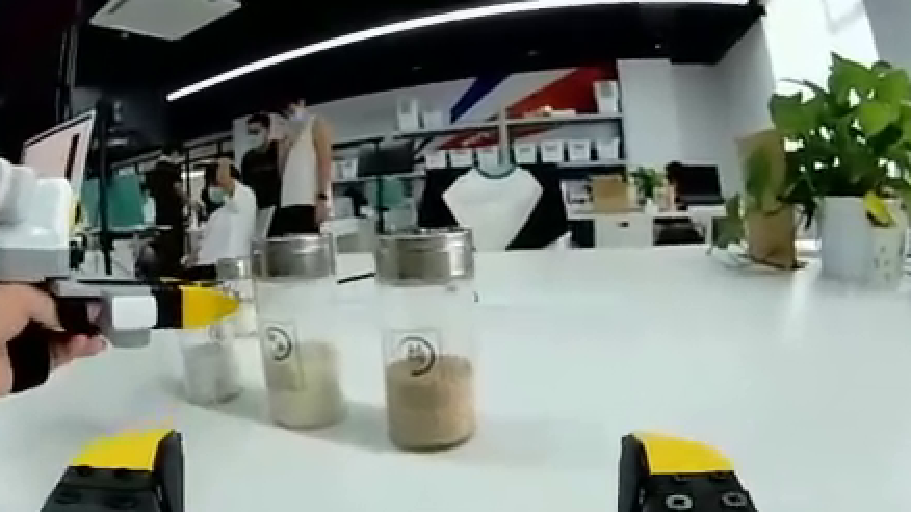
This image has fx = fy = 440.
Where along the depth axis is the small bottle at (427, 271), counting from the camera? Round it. 9 inches
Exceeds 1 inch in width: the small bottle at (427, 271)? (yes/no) Yes
